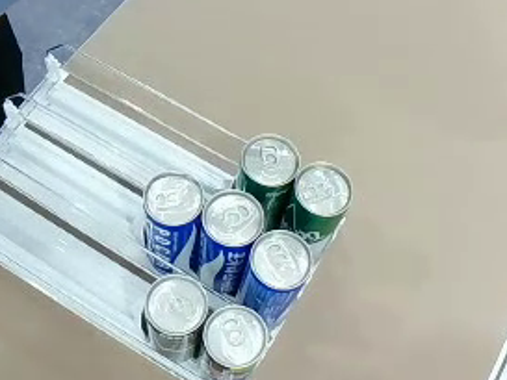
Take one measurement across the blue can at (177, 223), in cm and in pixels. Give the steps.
Real size ~ 4.4 cm
Opposite edges: (145, 223), (197, 223)
Size in the image = 197 - 145 = 52 px
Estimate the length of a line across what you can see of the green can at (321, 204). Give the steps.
Real size ~ 4.8 cm
Opposite edges: (292, 195), (345, 212)
Size in the image = sqrt((345 - 292)**2 + (212 - 195)**2) = 56 px
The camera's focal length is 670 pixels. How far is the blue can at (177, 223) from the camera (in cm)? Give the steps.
Distance = focal length * real size / size in the image = 670 * 4.4 / 52 = 56.7 cm
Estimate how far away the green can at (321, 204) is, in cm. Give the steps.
Distance = focal length * real size / size in the image = 670 * 4.8 / 56 = 57.4 cm
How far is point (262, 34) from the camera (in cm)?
80.0
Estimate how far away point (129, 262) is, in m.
0.68
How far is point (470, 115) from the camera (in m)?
0.76
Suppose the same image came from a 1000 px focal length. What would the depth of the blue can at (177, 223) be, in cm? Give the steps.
Distance = focal length * real size / size in the image = 1000 * 4.4 / 52 = 84.6 cm
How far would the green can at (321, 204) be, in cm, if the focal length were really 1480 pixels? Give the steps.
Distance = focal length * real size / size in the image = 1480 * 4.8 / 56 = 126.9 cm
